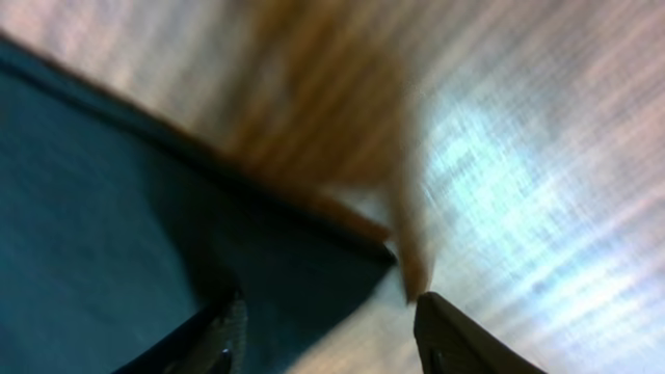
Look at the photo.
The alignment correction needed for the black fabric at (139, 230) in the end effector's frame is 5 cm left and 3 cm up.
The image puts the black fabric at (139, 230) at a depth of 9 cm.
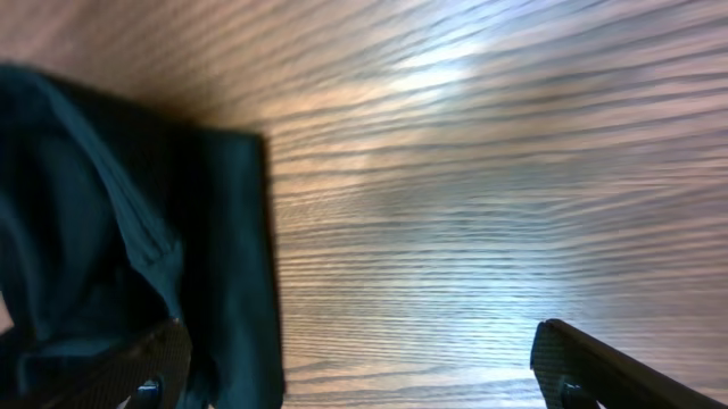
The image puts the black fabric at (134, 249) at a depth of 16 cm.
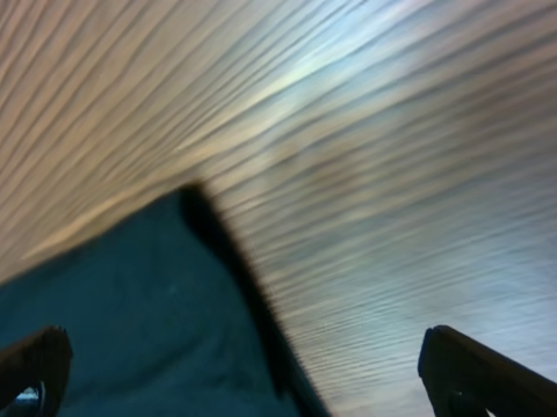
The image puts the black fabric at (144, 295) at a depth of 24 cm.
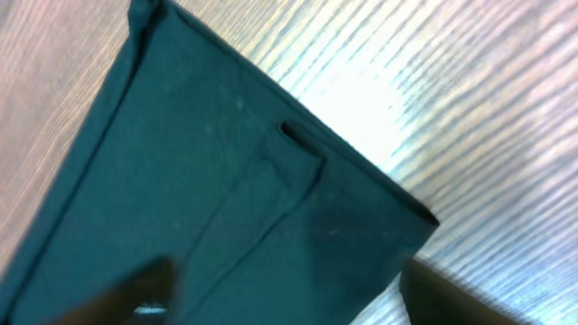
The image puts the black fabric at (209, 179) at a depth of 24 cm.
